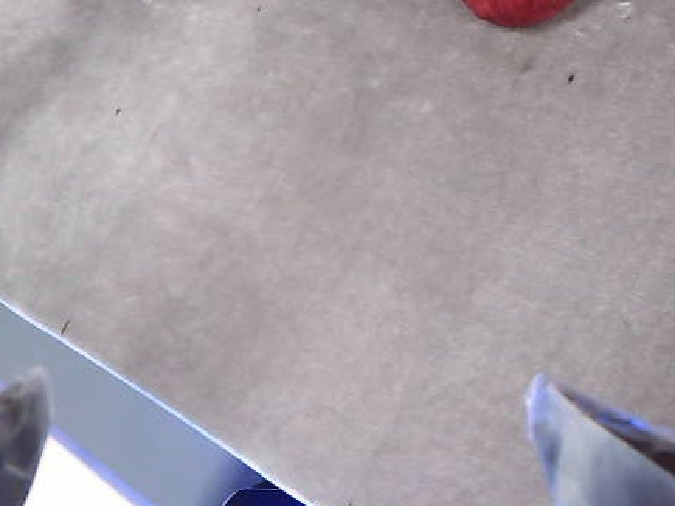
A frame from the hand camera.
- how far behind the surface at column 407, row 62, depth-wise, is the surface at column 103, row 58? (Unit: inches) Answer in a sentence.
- The surface at column 103, row 58 sits deeper in the scene than the surface at column 407, row 62, by 3.9 in.
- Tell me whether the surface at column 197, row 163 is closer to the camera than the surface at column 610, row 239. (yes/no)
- no
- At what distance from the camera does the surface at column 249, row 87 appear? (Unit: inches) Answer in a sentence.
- Measured from the camera, the surface at column 249, row 87 is 17.8 in away.
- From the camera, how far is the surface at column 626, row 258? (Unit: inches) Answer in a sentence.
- From the lens, the surface at column 626, row 258 is about 13.0 in away.
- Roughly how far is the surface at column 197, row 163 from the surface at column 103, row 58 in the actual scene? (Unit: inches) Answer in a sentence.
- The direct distance between the surface at column 197, row 163 and the surface at column 103, row 58 works out to 5.6 in.
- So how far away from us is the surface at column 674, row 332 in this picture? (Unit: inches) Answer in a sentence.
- The surface at column 674, row 332 appears at a camera distance of 12.2 in.
